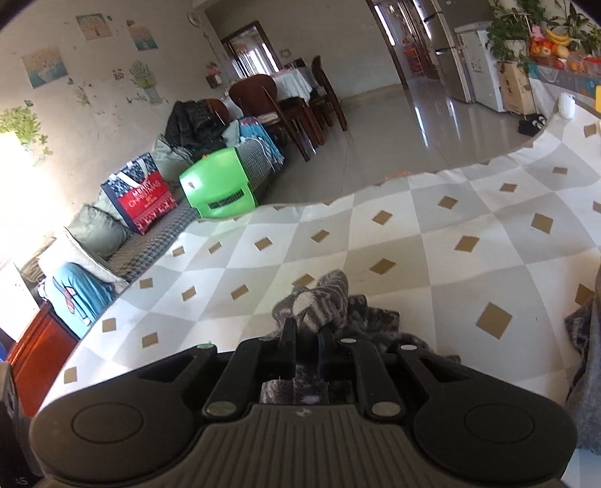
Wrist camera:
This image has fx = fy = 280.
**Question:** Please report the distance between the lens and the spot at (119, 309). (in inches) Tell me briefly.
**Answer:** 26 inches from the camera.

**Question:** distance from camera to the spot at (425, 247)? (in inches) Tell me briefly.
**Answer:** It's 20 inches away.

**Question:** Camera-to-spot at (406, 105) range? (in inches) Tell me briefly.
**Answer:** 105 inches from the camera.

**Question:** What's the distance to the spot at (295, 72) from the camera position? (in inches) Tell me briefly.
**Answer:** The depth is 80 inches.

